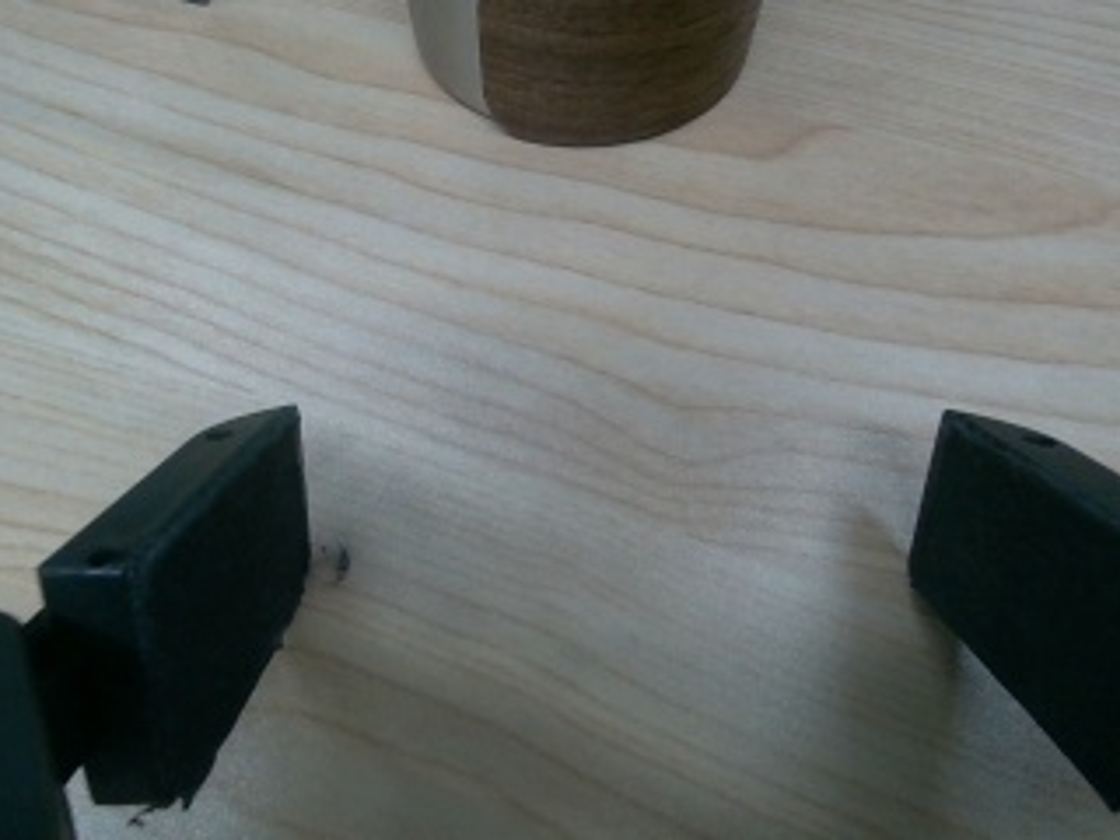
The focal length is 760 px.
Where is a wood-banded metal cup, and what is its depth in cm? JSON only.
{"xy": [582, 71], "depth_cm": 12.4}
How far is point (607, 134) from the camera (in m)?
0.136
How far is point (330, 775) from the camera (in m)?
0.092
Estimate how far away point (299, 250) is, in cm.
12.9
